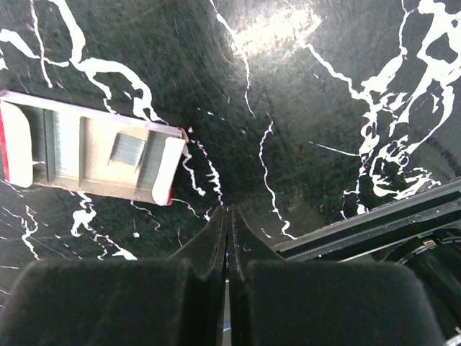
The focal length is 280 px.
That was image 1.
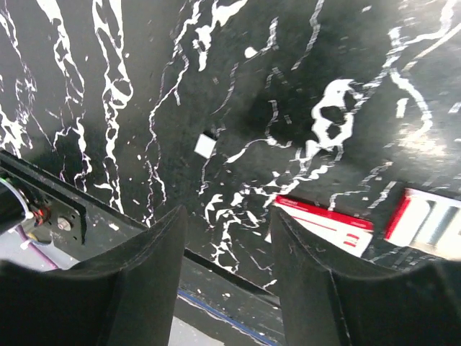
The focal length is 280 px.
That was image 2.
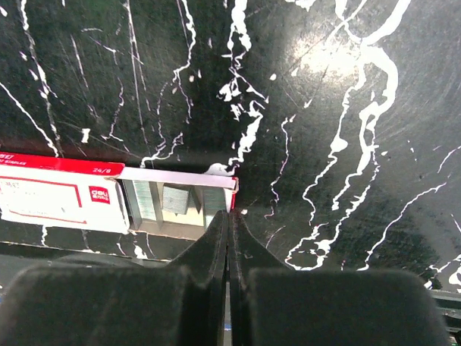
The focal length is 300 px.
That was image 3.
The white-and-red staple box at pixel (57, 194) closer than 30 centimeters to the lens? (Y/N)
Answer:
Y
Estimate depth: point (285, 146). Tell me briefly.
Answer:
Roughly 13.4 centimeters from the viewpoint.
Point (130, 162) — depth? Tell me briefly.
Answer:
About 14.5 centimeters from the camera.
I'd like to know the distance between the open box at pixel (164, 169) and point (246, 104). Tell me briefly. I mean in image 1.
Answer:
Best guess: 4.7 centimeters.
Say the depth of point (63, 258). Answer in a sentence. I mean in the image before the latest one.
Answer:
The depth is 40.7 centimeters.
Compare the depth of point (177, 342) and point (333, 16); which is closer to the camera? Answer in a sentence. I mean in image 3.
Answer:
Point (177, 342) is closer to the camera.
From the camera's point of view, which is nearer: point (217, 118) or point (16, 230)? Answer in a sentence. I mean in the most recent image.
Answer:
Point (217, 118) is in front.
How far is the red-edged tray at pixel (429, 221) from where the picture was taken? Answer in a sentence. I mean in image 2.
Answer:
It's 17.9 centimeters away.
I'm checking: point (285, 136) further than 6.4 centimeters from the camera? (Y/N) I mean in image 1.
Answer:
Y
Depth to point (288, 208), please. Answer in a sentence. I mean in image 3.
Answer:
The depth is 15.8 centimeters.
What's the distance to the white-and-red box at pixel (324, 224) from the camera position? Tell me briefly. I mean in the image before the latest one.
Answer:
Looks like 19.7 centimeters.
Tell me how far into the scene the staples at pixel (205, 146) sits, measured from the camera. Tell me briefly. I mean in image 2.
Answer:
Roughly 20.9 centimeters.
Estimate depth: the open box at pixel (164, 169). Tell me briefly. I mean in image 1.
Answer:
12.8 centimeters, roughly.
